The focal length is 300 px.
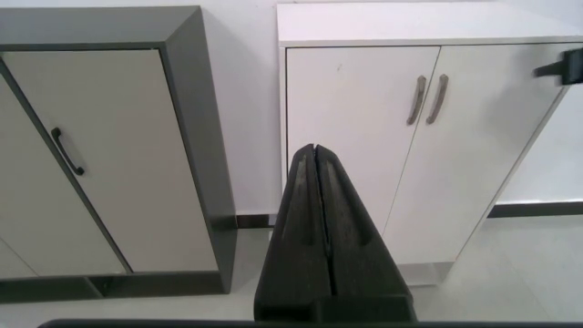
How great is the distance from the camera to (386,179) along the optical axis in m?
0.630

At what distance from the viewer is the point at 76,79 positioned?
467 mm

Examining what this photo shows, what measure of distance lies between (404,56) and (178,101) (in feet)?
1.190

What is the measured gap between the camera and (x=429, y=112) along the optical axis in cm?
52.5

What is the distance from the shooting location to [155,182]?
60.7 cm

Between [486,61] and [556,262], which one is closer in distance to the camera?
[486,61]

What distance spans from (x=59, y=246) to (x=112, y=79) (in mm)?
523

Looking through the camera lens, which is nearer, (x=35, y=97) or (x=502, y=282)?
(x=35, y=97)

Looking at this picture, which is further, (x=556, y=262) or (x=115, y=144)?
(x=556, y=262)

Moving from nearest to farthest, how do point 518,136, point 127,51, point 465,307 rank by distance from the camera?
1. point 127,51
2. point 518,136
3. point 465,307

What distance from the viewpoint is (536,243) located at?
1.035 m

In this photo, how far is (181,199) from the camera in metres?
0.640

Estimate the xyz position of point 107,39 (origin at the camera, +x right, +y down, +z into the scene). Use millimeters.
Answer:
(-270, -191, 448)

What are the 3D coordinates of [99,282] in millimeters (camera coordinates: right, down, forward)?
(-560, 341, 888)

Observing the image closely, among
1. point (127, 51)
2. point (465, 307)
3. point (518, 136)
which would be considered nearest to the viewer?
point (127, 51)

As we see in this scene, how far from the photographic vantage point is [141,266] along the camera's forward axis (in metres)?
0.806

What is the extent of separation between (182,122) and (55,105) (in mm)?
205

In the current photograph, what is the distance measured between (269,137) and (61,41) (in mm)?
515

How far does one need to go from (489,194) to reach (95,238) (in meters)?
0.918

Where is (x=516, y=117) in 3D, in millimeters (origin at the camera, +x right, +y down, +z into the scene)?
(407, -89, 534)

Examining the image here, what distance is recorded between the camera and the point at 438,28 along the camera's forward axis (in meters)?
0.493

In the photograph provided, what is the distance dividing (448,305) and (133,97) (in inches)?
38.72

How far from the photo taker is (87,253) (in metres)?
0.765
